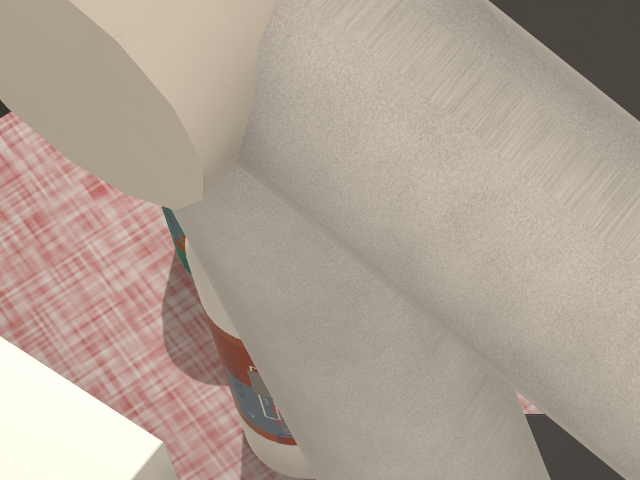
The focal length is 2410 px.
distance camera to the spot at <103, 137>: 0.71 metres
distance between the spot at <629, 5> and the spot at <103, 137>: 1.63 metres
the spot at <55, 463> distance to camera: 1.25 metres
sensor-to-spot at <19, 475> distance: 1.25 metres
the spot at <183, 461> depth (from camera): 1.30 metres
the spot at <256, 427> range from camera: 1.25 metres
